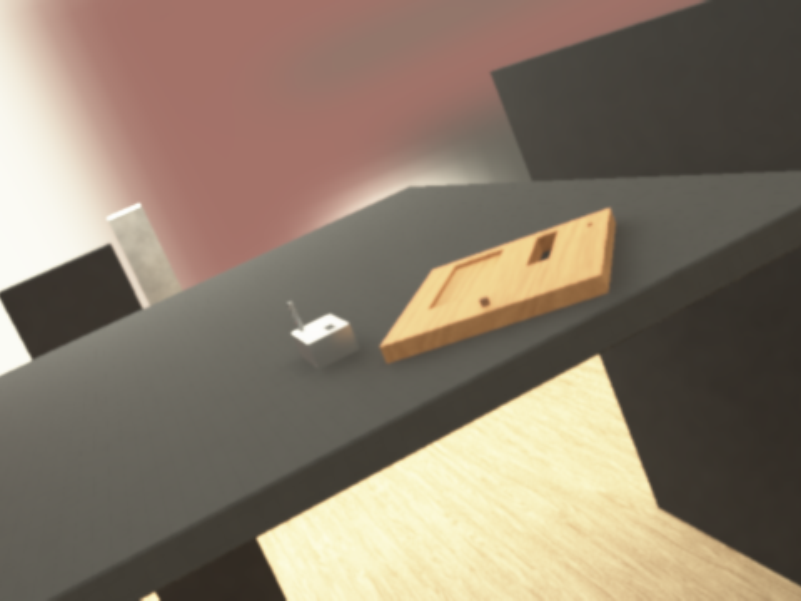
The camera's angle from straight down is 78 degrees.
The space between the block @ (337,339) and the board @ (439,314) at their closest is 1.8 in.
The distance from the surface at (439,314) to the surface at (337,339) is 4.3 in.
